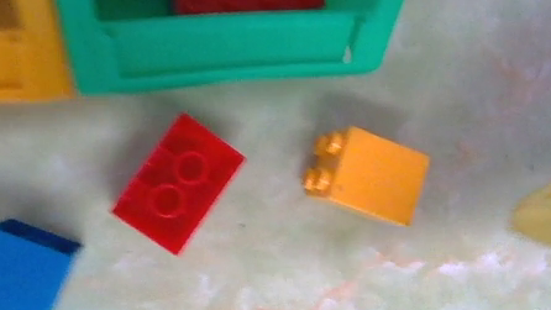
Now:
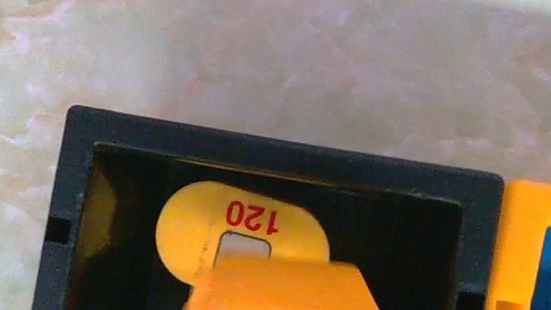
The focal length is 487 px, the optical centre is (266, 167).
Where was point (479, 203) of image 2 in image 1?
out of view
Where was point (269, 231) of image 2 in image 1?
out of view
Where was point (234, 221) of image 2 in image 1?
out of view
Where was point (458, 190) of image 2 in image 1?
out of view
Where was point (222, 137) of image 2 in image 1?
out of view
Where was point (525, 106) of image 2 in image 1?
out of view
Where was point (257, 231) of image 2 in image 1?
out of view
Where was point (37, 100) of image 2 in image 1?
out of view
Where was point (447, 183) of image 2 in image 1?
out of view
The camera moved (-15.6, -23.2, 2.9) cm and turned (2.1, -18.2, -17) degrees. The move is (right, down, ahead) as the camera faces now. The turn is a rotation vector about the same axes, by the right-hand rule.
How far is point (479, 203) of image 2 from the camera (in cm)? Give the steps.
Match in image 1: out of view, so can't triangulate
Estimated depth ≈ 12.5 cm
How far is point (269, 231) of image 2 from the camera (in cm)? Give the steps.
Match in image 1: out of view, so can't triangulate
Estimated depth ≈ 17.3 cm
